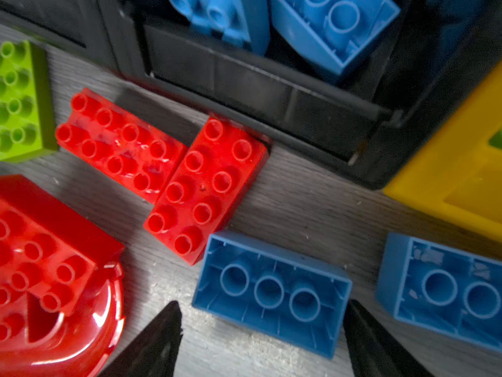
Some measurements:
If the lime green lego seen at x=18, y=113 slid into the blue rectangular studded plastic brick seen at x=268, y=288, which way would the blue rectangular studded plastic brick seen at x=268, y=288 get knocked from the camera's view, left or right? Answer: right
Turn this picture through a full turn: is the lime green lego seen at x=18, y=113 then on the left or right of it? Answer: left
